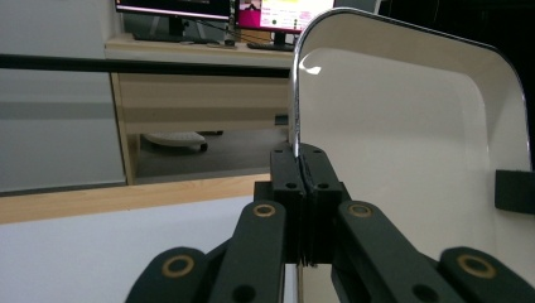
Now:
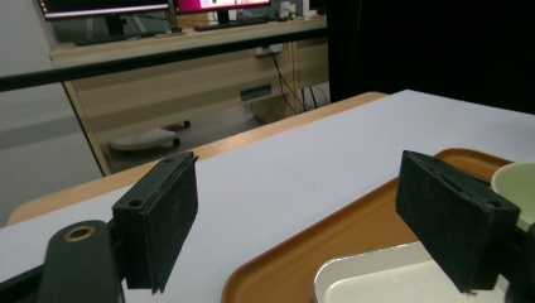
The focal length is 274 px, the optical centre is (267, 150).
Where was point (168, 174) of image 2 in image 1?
on the gripper
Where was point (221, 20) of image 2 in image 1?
[276, 42]
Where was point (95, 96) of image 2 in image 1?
[135, 89]
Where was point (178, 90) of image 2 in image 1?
[215, 100]
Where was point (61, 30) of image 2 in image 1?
[129, 21]
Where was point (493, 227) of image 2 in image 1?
on the gripper
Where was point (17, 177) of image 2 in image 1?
[47, 146]
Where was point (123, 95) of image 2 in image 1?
[161, 93]
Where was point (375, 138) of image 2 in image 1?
hidden
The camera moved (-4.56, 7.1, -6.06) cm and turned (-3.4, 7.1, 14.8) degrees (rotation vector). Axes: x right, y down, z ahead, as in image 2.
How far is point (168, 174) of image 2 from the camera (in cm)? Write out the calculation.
Same point in image 1: it moves with the camera, so can't triangulate
Estimated depth ≈ 8.0 cm
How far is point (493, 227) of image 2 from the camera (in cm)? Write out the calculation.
Same point in image 1: it moves with the camera, so can't triangulate
Estimated depth ≈ 6.2 cm
